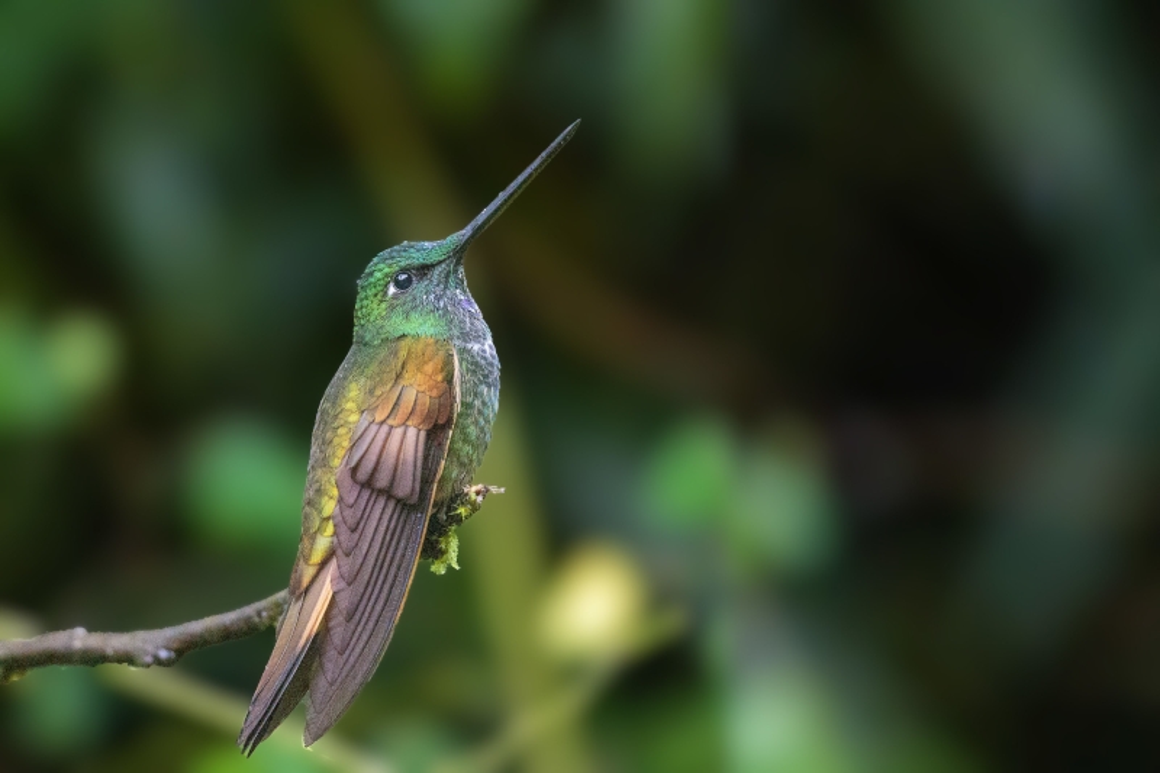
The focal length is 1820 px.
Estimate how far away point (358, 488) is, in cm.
31.1
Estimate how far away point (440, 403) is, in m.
0.36
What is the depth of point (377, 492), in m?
0.31
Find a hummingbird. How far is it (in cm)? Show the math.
Location: (386, 469)
Edges: (251, 751), (577, 121)
Size in pixels = sqrt((577 - 251)^2 + (751 - 121)^2) = 709 px
Actual size: about 13.2 cm
Depth = focal length * actual size / size in pixels = 1820 * 13.2 / 709 = 33.9 cm
